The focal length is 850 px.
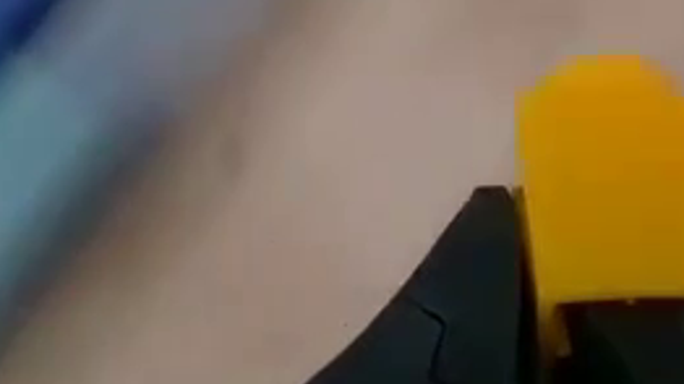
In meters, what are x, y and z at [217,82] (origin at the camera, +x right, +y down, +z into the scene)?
(-0.028, -0.026, 0.199)

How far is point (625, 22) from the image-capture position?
0.605 ft

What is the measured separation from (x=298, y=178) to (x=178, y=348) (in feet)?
0.149

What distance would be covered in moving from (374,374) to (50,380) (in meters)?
0.154

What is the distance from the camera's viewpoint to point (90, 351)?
20.0 centimetres

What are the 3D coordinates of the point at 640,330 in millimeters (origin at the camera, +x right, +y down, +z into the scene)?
(24, 11, 68)

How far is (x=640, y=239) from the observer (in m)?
0.079

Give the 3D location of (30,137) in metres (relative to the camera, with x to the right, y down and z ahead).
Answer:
(-0.054, -0.010, 0.155)

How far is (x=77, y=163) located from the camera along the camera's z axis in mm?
175

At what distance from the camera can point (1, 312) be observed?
195mm

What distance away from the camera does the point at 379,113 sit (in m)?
0.192

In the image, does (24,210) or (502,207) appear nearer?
(502,207)

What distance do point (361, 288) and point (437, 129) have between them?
3.9cm

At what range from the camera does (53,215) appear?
183 millimetres

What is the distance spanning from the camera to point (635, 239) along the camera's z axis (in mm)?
79

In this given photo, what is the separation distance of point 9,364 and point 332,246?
77mm

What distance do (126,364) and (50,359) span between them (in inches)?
0.69

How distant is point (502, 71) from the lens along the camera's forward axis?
188mm

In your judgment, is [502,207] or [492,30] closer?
[502,207]
